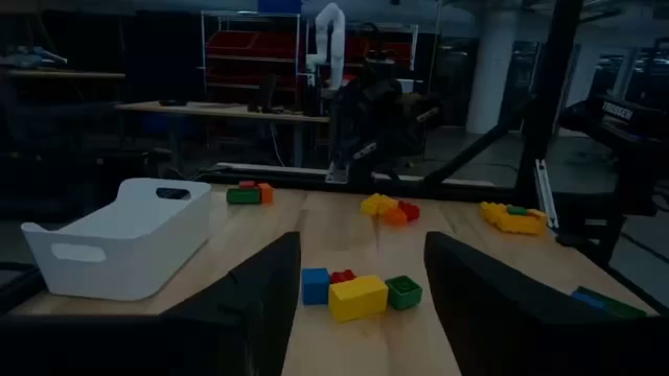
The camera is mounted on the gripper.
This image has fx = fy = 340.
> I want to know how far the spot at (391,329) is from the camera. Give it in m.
0.36 metres.
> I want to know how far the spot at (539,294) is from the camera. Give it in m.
0.07 metres.
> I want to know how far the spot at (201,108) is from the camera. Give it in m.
3.11 metres.
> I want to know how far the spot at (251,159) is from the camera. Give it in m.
3.66 metres.
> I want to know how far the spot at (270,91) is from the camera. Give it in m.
3.35 metres.
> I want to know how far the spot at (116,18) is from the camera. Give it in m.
3.40 metres.
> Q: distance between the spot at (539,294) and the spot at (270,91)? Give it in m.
3.51 metres.
